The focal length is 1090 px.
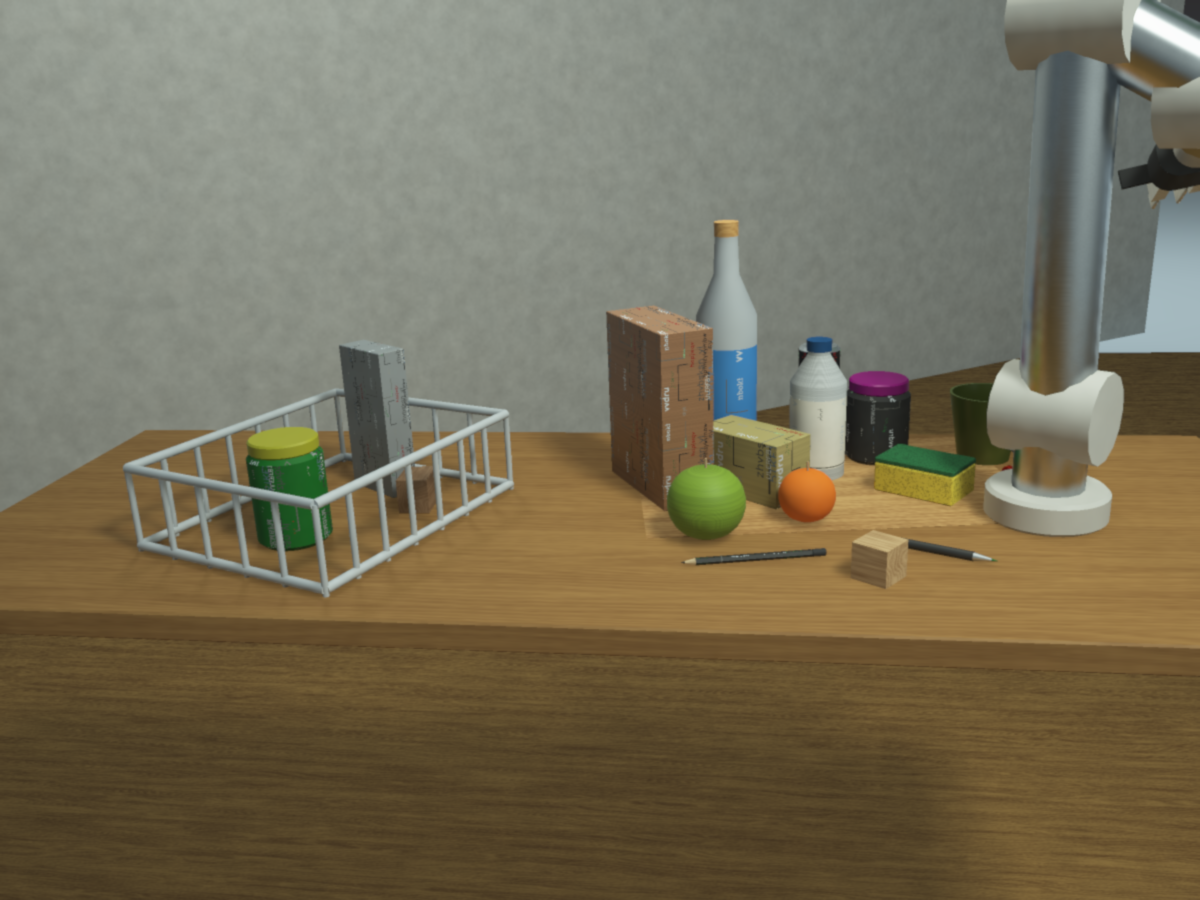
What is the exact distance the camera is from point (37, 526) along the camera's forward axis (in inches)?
50.32

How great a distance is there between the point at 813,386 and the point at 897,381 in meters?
0.128

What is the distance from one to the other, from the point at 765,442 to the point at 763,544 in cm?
13.6

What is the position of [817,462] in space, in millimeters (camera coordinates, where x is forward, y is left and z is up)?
(1311, -261, -15)

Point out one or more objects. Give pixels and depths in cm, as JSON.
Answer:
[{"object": "bottle", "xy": [820, 406], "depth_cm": 128.9}]

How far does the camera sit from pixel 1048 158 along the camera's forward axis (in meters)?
1.039

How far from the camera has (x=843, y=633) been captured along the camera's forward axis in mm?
957

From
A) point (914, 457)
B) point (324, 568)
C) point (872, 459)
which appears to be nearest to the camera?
point (324, 568)

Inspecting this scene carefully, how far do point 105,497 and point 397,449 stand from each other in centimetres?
38.3

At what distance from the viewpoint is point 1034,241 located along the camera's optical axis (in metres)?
1.078

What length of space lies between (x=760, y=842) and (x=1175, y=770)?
906 millimetres

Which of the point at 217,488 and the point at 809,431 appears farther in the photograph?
the point at 809,431

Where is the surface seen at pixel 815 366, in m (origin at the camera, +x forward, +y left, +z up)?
(1.289, -0.254, 0.098)

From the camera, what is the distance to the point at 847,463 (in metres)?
1.376

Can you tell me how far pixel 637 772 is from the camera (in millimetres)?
2336

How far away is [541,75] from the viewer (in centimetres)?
397.8

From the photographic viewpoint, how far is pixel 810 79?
178.34 inches

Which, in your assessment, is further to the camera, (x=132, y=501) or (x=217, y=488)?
(x=132, y=501)
